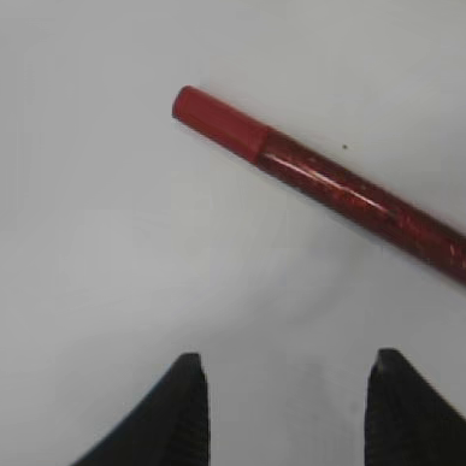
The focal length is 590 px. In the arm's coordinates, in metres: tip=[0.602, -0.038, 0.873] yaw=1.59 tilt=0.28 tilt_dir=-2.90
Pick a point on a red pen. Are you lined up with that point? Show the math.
Red pen: pixel (353, 200)
Where the gripper would land: (294, 282)
Offset right in the image ≈ 0.020 m
Offset up in the image ≈ 0.029 m
Image right, in the arm's axes = (cos(yaw), sin(yaw)) = (cos(1.59), sin(1.59)) = (-0.019, 1.000)
Image up, in the arm's axes = (-sin(yaw), cos(yaw)) = (-1.000, -0.019)
Move = offset right × image right + offset up × image up = 0.020 × (-0.019, 1.000) + 0.029 × (-1.000, -0.019) = (-0.029, 0.019) m
New position = tip + move = (0.602, -0.038) + (-0.029, 0.019) = (0.573, -0.019) m
Distance to move = √((-0.029)² + 0.019²) = 0.035 m
Lined up (within 0.02 m)? 0.035 ≥ 0.02, so no
